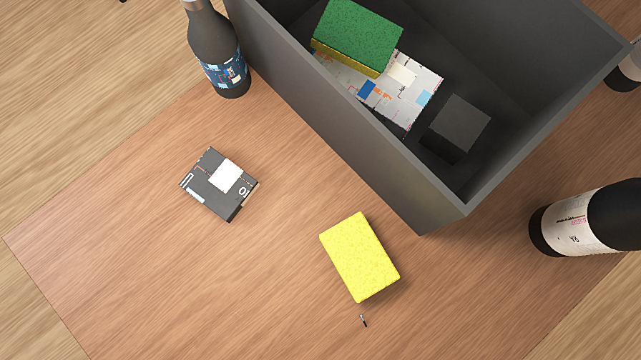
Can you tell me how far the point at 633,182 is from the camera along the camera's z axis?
474 millimetres

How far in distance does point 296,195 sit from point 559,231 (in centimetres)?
35.1

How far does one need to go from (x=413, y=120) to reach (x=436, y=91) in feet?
0.338

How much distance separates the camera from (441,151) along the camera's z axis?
65.8 cm

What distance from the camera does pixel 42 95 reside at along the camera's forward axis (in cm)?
152.3

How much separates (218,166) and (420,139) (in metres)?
0.294

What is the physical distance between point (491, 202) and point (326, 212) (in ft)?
0.788

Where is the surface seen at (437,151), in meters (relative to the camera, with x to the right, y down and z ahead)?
(0.170, -0.041, 0.669)

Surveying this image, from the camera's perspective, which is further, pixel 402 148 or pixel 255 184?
pixel 255 184

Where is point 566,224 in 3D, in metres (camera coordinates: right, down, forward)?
(0.298, 0.054, 0.557)

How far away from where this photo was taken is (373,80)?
2.109ft

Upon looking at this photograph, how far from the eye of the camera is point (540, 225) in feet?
2.051

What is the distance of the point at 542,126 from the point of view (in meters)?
0.479

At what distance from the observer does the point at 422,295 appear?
0.643 m

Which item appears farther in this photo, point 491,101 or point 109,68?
point 109,68

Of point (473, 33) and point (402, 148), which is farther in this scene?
point (473, 33)

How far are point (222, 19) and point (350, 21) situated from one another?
164 mm

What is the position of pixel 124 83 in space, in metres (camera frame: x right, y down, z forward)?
(-0.651, -0.320, 1.531)

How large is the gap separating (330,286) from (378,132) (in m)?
0.271

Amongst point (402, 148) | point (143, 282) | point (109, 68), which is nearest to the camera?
point (402, 148)

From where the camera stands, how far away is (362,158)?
59.0 centimetres

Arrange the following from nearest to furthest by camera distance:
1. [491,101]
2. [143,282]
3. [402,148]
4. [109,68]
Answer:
1. [402,148]
2. [143,282]
3. [491,101]
4. [109,68]

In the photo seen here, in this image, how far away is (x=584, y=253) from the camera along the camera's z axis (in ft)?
1.879
